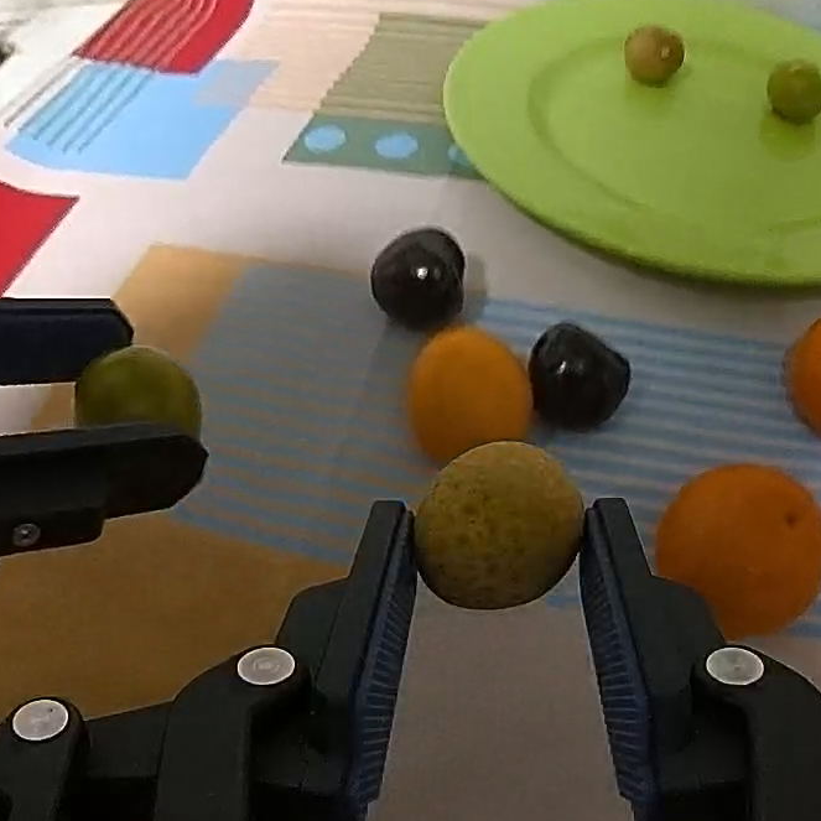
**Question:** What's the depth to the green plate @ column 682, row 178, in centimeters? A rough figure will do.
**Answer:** approx. 28 cm

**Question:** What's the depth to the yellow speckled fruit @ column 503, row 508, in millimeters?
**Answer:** approx. 105 mm

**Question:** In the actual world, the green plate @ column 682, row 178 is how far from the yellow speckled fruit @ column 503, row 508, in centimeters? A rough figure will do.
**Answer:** approx. 21 cm

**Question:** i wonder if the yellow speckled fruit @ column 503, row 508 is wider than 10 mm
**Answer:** yes

